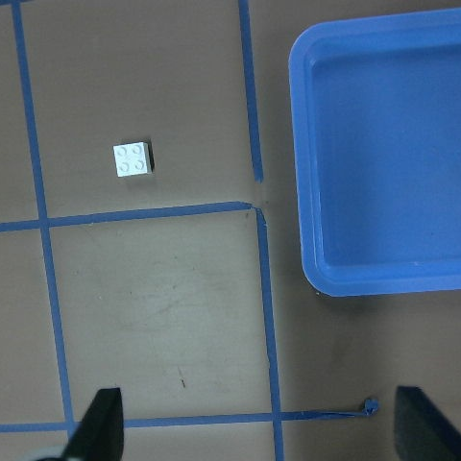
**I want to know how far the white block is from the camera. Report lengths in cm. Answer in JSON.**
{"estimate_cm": 46.1}

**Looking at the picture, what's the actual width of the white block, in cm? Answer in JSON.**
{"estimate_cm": 3.5}

